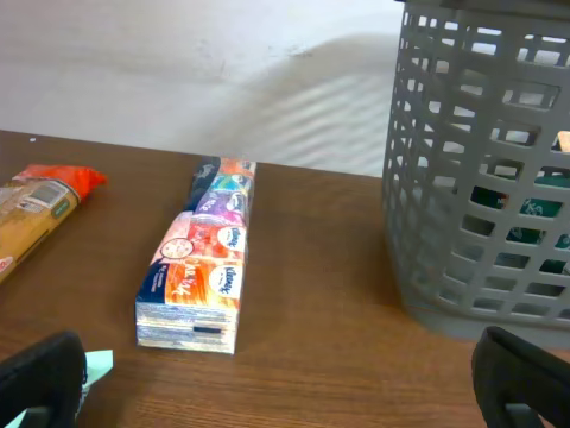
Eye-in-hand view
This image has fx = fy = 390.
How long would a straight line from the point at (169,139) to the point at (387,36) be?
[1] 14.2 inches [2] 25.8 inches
1
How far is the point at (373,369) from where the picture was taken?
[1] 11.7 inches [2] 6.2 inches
1
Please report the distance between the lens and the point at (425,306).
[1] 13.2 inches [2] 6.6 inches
1
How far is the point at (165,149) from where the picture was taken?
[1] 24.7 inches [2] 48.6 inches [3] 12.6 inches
1
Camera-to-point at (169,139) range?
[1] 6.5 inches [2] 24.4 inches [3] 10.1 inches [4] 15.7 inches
2
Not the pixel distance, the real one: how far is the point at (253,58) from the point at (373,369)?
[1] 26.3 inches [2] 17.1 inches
2
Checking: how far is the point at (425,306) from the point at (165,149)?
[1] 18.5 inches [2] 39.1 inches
1
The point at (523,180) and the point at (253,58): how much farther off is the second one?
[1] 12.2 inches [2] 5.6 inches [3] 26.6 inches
1
